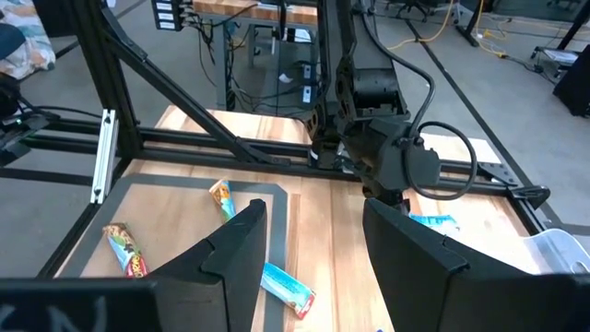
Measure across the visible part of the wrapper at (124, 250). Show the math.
Real span ≈ 2.9 cm
Edge pixels: (116, 255), (136, 245)
Span in pixels = √((136 - 116)² + (255 - 245)²) = 22 px
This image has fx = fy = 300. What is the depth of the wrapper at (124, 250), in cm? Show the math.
Depth = focal length · real span / span in pixels = 300 · 2.9 / 22 = 39.5 cm
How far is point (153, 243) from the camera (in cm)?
43.7
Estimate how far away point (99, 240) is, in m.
0.431
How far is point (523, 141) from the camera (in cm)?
226.0
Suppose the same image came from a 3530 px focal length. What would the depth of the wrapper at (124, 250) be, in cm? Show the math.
Depth = focal length · real span / span in pixels = 3530 · 2.9 / 22 = 465.3 cm
